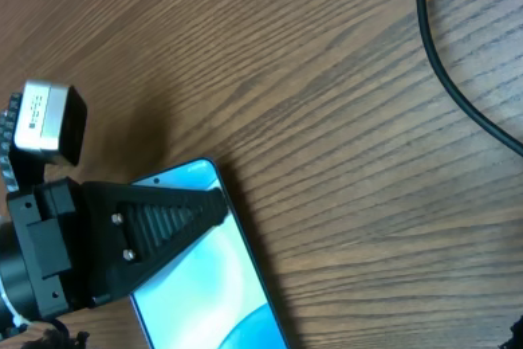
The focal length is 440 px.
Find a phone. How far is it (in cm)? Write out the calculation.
Position in the image: (213, 333)
Edge pixels: (150, 344), (267, 297)
Size in the image = √((267 − 150)² + (344 − 297)²) = 126 px
True size ≈ 7.4 cm
Depth = focal length × true size ÷ size in the image = 440 × 7.4 ÷ 126 = 25.8 cm
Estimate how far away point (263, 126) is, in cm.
28.2
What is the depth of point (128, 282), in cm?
23.5
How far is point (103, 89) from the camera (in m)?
0.35
